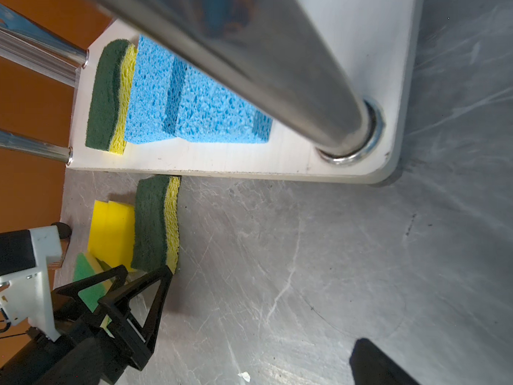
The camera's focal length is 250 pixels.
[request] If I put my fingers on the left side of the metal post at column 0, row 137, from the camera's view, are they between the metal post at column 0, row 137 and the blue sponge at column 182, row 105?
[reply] no
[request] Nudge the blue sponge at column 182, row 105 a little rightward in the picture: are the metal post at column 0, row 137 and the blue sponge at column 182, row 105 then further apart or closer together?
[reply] further apart
